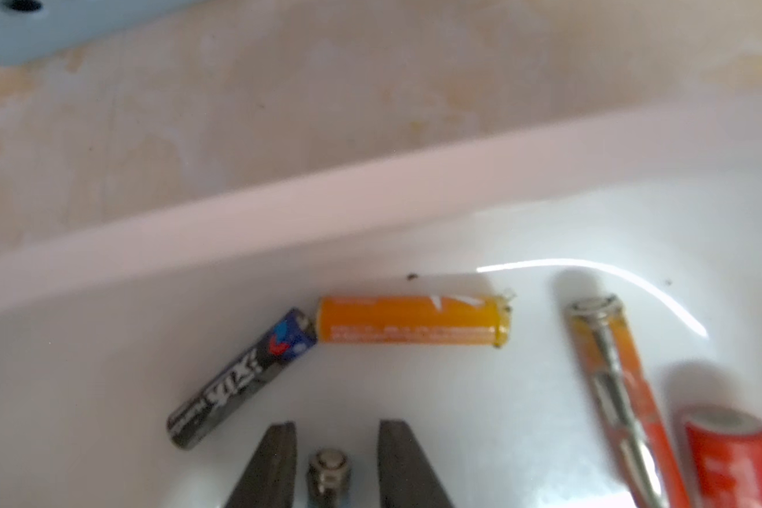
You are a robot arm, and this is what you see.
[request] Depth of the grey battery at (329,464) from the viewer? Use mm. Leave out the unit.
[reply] 96
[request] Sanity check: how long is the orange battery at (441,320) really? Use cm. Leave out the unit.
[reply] 4.4
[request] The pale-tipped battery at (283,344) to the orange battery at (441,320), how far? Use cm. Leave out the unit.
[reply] 3.8
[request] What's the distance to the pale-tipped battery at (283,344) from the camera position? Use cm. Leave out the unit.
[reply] 9.6
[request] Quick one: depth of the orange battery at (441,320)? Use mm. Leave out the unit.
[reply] 88
